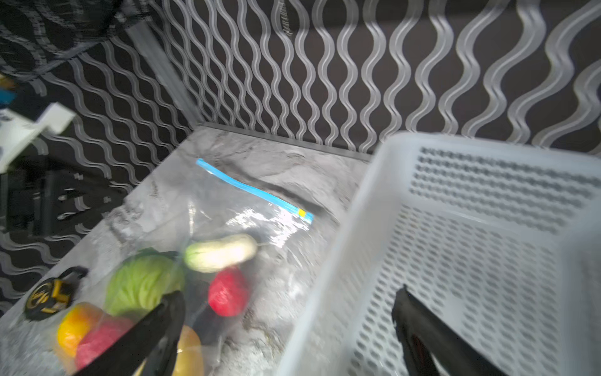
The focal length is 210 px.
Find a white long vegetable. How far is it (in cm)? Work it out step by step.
Position in the image: (207, 256)
Edge pixels: (184, 262), (257, 246)
Size in the image = sqrt((257 - 184)^2 + (262 - 246)^2) = 75 px
Physical size ≈ 12.0 cm
Distance from the camera = focal length * physical size / size in the image = 210 * 12.0 / 75 = 33.6 cm
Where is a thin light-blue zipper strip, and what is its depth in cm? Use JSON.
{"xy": [305, 216], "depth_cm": 36.4}
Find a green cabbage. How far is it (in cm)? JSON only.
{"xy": [149, 276], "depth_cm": 29.5}
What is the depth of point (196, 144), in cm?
62.1
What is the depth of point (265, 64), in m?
0.450
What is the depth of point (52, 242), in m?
0.507
